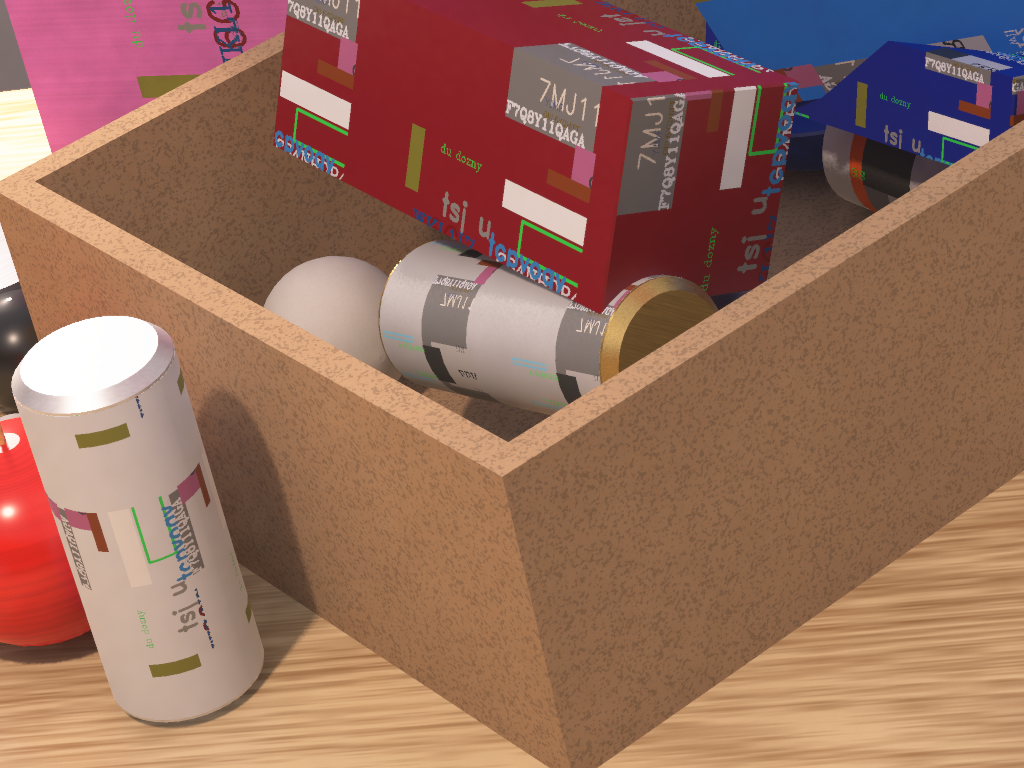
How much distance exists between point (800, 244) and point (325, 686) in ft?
0.949

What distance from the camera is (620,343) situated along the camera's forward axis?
1.015 metres

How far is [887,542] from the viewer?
3.459 ft

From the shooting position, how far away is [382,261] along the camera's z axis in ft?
4.127

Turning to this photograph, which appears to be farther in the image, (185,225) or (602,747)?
(185,225)

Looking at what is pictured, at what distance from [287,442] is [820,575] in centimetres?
18.0

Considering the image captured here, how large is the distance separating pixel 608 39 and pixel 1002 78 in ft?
0.439

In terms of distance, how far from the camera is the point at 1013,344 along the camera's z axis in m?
1.062

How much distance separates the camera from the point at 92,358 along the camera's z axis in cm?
100.4

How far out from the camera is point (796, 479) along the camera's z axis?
1.015 m

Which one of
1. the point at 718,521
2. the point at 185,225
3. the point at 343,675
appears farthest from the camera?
the point at 185,225

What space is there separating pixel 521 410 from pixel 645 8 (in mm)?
215

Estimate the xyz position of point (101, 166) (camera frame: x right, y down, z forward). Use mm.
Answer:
(-150, -79, 1158)

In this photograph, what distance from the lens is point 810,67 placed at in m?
1.135

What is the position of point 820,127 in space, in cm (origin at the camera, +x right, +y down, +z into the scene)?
(12.6, -10.5, 129.6)

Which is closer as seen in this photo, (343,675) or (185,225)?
(343,675)

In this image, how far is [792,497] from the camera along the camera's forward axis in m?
1.016
